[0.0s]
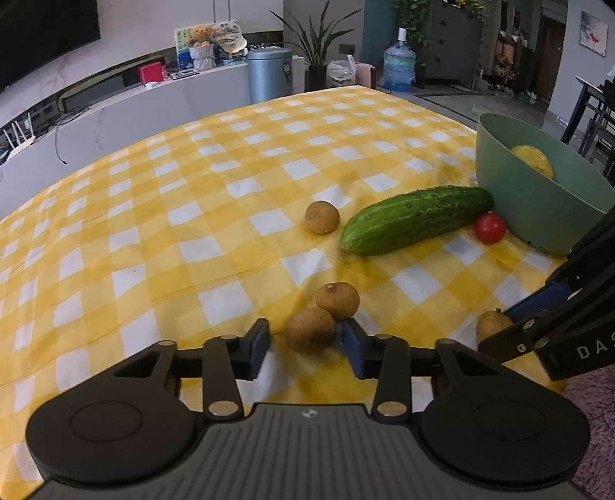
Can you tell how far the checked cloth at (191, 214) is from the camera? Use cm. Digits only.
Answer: 23.9
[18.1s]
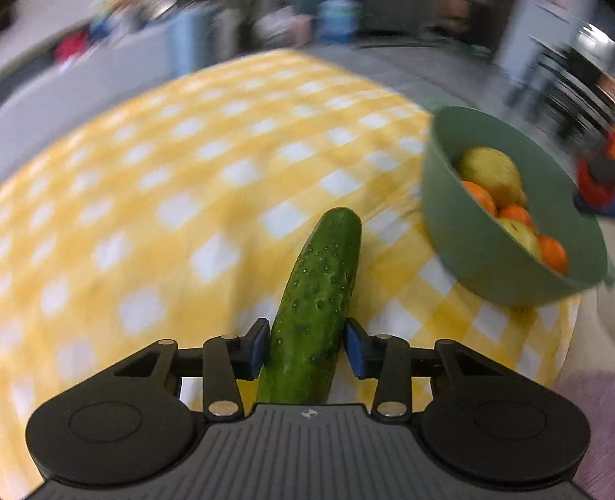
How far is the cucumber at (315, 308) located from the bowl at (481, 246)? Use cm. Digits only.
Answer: 11.1
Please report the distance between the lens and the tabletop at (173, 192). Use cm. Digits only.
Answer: 21.6
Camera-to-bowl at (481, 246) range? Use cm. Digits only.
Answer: 15.6
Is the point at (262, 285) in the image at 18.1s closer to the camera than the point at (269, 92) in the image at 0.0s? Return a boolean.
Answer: true
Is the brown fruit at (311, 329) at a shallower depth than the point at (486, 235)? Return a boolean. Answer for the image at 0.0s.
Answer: true
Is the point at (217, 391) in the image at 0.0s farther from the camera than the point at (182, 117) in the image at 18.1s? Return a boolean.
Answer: false
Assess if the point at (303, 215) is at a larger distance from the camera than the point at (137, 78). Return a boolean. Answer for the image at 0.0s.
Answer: false
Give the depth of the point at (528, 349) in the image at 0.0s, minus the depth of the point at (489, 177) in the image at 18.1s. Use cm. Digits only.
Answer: -11.6
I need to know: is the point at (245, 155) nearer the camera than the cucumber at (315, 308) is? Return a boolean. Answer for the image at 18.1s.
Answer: false
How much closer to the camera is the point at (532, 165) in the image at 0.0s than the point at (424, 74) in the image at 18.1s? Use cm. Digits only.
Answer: 146.1
